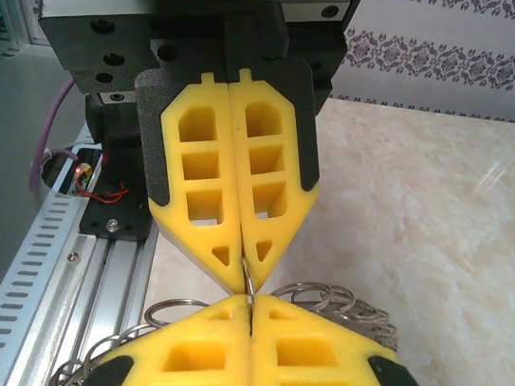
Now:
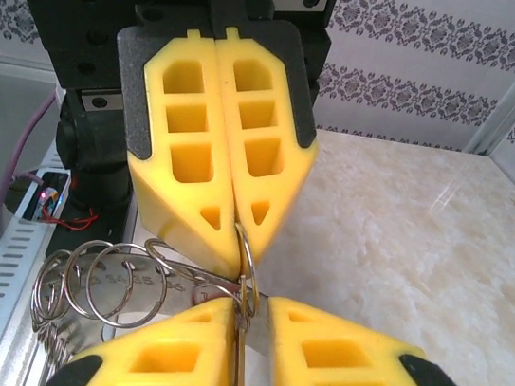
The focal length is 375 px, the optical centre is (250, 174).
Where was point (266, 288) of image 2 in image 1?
[296, 263]
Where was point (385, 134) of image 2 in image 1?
[428, 105]
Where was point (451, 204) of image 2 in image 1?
[502, 179]
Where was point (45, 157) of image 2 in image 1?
[80, 134]
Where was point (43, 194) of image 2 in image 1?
[77, 169]
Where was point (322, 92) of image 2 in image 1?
[359, 63]
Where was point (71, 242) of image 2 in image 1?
[103, 215]
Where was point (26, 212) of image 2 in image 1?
[62, 187]
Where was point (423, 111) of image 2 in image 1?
[471, 79]
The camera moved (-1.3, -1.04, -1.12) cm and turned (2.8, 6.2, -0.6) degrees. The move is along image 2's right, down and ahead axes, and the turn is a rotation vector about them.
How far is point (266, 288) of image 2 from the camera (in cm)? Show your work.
Same point in image 1: (296, 263)
Lens distortion: small
Corrected for the turn = (296, 263) rotated by (-2.8, -6.2, 0.6) degrees = (254, 282)
Parallax in x = 254 - 266 = -12 px
Pixels from centre = 254 - 250 = 4 px
Depth = (focal length · move right - pixels from centre · move ahead) / parallax = (375 · (-1.3) - 4 · (-1.12)) / (-12) = (-487.5 - (-4.48)) / (-12) = -483.02 / (-12) = 40.3 cm
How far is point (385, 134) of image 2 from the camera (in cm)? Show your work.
Same point in image 1: (428, 105)
Lens distortion: small
Corrected for the turn = (428, 105) rotated by (-2.8, -6.2, 0.6) degrees = (380, 128)
Parallax in y = 128 - 134 = -6 px, too small to triangulate
Depth by eye ≈ 82.3 cm
